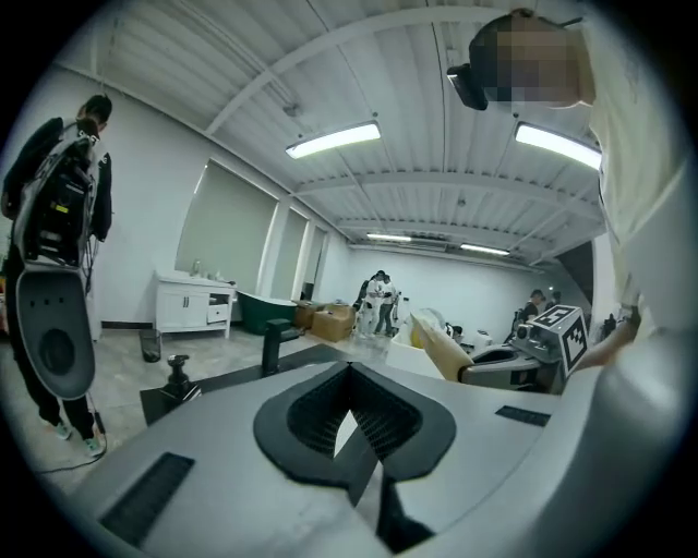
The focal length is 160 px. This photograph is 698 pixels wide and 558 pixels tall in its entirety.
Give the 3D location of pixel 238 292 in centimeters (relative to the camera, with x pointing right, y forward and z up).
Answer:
(-187.9, 245.0, -22.6)

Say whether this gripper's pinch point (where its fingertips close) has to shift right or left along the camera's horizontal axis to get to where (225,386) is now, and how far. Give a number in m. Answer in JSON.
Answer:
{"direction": "left", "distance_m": 0.361}

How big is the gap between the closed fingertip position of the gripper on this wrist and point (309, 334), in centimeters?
354.1

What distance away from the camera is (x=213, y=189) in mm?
1964

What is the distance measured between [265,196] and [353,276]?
3.584 m

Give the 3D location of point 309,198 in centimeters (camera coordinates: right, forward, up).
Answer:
(-95.4, 358.8, 191.3)

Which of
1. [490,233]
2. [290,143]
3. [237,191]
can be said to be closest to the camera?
[290,143]

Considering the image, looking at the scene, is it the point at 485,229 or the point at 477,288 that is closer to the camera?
the point at 485,229

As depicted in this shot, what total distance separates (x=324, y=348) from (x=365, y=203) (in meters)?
3.430

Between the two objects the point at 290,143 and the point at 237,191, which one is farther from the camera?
the point at 237,191

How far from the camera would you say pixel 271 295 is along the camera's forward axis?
351.9 cm

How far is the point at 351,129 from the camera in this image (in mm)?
1296

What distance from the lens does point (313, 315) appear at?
348.5 cm

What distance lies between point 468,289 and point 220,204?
622.5 centimetres

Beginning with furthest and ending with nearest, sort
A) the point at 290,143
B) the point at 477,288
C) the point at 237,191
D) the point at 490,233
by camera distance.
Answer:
the point at 477,288 → the point at 490,233 → the point at 237,191 → the point at 290,143

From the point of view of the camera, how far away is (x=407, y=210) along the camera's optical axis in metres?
3.444

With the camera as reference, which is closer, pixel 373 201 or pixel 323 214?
pixel 373 201

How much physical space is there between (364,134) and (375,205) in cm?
224.2

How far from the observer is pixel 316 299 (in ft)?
15.548

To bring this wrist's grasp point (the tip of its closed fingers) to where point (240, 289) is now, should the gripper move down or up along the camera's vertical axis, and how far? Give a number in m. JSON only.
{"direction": "down", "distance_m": 0.141}

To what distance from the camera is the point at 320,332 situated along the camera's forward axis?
3.299m

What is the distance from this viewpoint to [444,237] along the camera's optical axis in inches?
167.21

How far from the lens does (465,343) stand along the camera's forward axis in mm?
4130

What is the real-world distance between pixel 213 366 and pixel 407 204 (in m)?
4.162

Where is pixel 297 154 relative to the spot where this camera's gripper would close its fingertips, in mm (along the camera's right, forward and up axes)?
(-689, 1660, 1689)

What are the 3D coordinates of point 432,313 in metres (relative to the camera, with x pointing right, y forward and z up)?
(1.172, 2.139, -0.482)

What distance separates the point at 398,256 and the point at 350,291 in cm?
197.8
